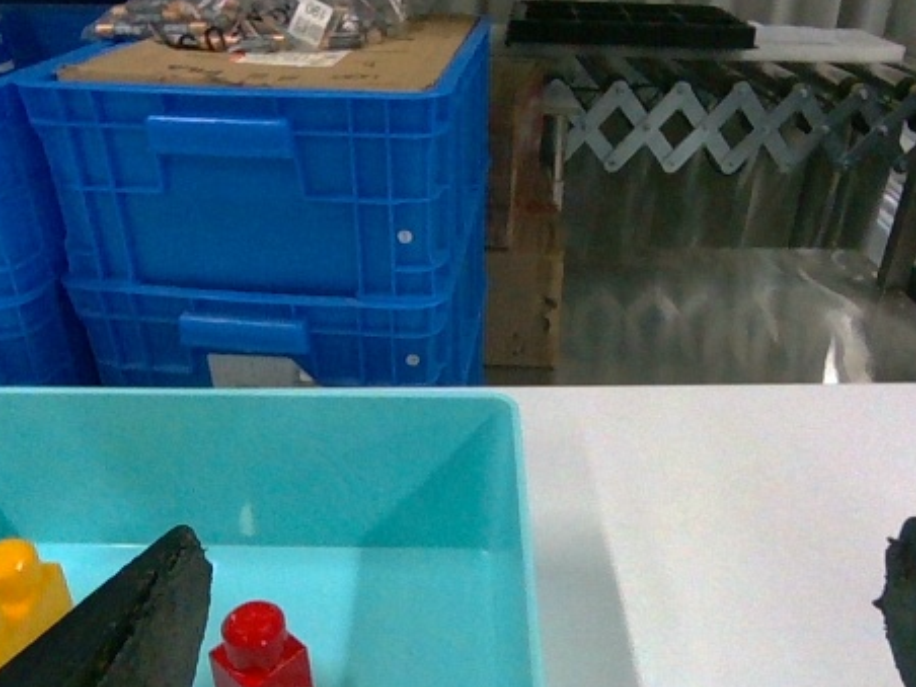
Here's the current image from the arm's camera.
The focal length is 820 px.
Prompt: side-to-side offset of the red block at column 260, row 659 from fingertips
1: left 3.8 inches
2: right 3.8 inches
Response: 1

Prompt: How far are you from the shallow turquoise plastic box at column 367, row 513? Measure from the fingertips.
1: 55.4 inches
2: 110.8 inches
3: 27.7 inches
4: 13.8 inches
Response: 4

Prompt: Along the approach vector, what's the offset from the TCP to the red block at column 260, row 659?
1: 11.6 inches
2: 5.9 inches
3: 8.3 inches
4: 4.2 inches
Response: 2

